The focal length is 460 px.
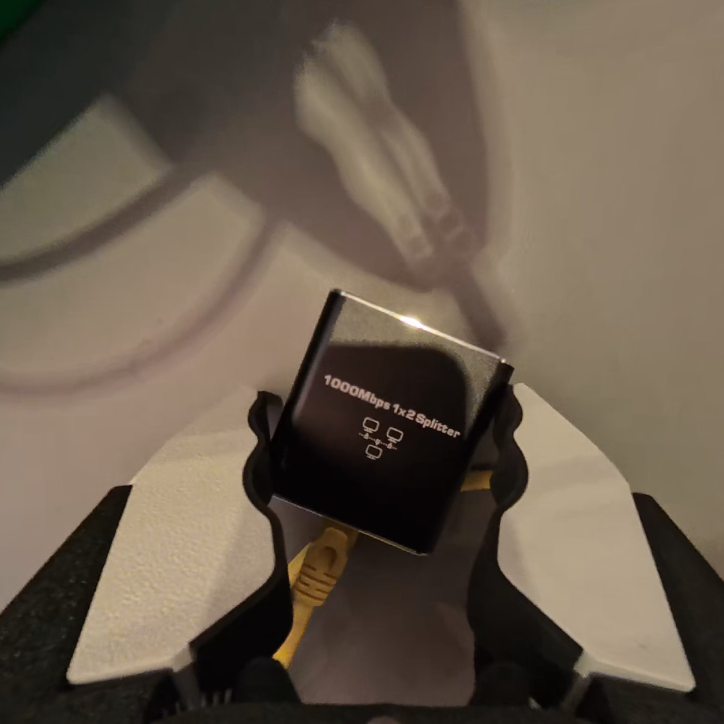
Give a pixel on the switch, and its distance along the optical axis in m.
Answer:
(384, 424), 0.120 m

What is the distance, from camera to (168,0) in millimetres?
142

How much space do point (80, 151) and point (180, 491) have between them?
11.1cm

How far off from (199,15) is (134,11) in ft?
0.057

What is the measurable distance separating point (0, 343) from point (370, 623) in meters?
0.148

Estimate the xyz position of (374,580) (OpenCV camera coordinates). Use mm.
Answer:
(4, 75, 149)

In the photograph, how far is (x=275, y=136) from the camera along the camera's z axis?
14.3 centimetres

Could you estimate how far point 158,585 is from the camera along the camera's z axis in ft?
0.223

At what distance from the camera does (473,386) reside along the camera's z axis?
11.9 cm

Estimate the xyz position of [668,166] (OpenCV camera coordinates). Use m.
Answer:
(0.089, -0.055, 0.137)

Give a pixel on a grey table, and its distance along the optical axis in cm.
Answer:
[705, 286], 13.8 cm

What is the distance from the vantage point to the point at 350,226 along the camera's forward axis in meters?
0.143

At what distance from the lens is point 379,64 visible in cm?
14.0

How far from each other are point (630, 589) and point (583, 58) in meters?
0.139

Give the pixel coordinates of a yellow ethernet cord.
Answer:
(315, 580)

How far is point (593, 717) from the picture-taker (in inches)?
2.08

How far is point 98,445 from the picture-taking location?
15.2 centimetres
